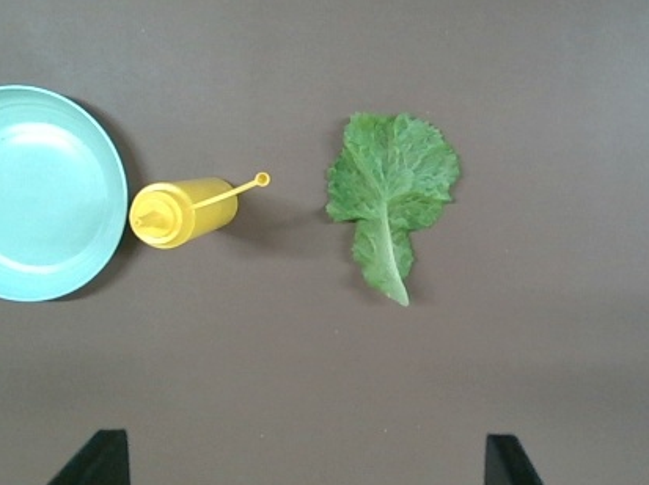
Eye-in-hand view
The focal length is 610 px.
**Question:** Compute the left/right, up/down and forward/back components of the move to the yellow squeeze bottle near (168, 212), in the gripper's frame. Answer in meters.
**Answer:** The gripper should go 0.114 m to the left, 0.039 m up and 0.265 m forward.

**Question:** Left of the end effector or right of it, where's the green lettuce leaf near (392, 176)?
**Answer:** I'd say right.

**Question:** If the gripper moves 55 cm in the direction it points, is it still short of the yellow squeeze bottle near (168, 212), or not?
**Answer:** no

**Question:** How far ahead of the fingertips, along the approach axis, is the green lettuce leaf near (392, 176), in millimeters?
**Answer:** 389 mm ahead.

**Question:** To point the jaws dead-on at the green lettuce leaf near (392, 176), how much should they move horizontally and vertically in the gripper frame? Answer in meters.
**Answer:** The alignment correction needed for the green lettuce leaf near (392, 176) in the end effector's frame is 0.050 m to the right and 0.060 m up.

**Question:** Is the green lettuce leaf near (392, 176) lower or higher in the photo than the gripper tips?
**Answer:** In the photo, the green lettuce leaf near (392, 176) appears higher than the gripper tips.

